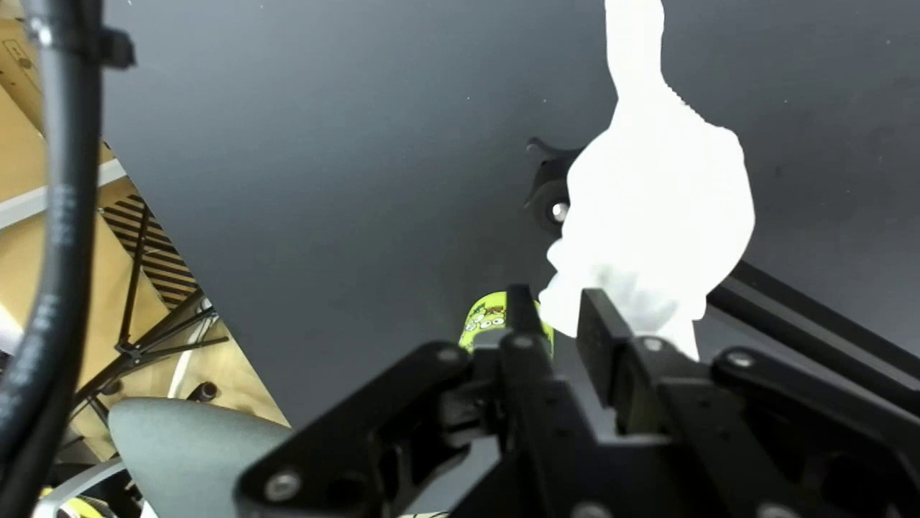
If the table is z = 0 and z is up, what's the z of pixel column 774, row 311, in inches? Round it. approximately 9 in
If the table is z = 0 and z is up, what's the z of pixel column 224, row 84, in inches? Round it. approximately 0 in
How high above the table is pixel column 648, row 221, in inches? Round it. approximately 10 in
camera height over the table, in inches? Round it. approximately 17 in
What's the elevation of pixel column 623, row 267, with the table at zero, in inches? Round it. approximately 10 in
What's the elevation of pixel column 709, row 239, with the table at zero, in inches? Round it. approximately 10 in
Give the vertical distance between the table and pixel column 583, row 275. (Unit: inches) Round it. approximately 10 in
